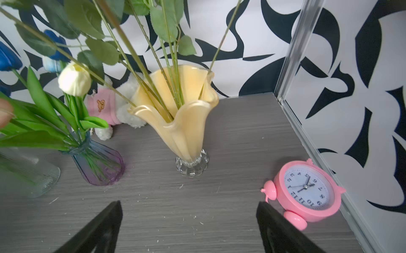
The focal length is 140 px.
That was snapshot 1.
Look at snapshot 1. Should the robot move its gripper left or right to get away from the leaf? right
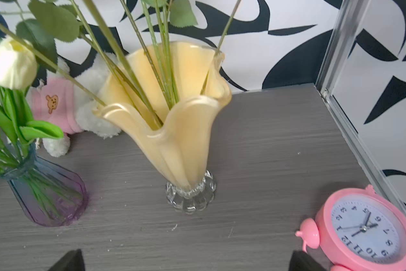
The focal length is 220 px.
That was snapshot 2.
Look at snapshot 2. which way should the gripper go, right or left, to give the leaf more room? right
